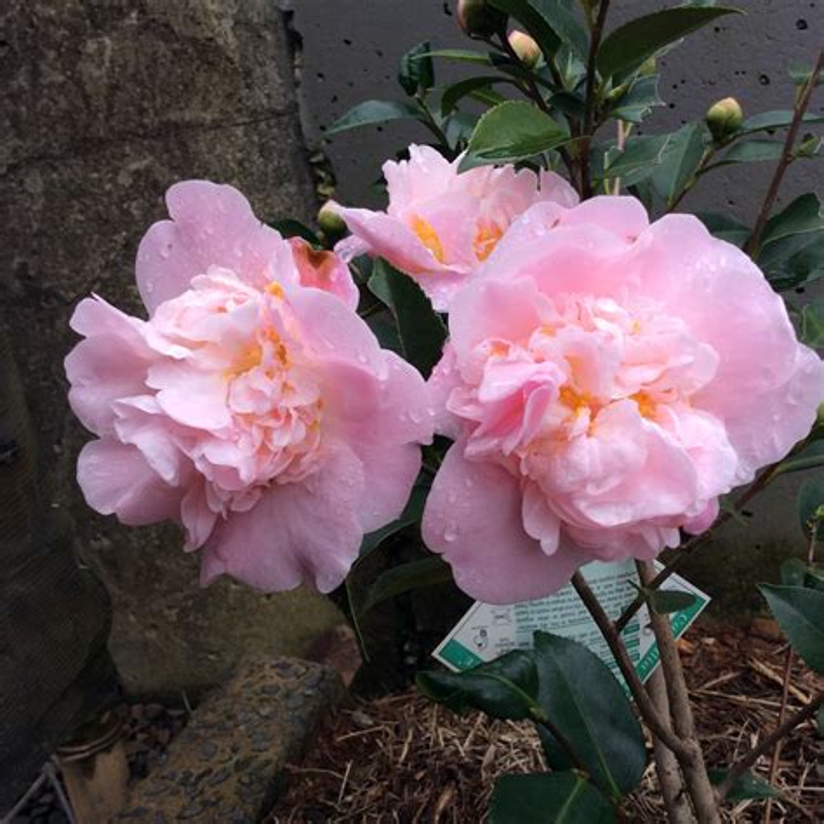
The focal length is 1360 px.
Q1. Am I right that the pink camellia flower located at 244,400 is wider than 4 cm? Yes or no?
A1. Yes

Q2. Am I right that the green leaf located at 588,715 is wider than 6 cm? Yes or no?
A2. No

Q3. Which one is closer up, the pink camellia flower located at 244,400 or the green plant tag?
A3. The pink camellia flower

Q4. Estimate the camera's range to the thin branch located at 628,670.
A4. 44.9 cm

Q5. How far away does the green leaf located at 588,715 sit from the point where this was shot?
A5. 49.6 cm

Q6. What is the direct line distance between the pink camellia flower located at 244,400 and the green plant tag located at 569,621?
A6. 28.5 cm

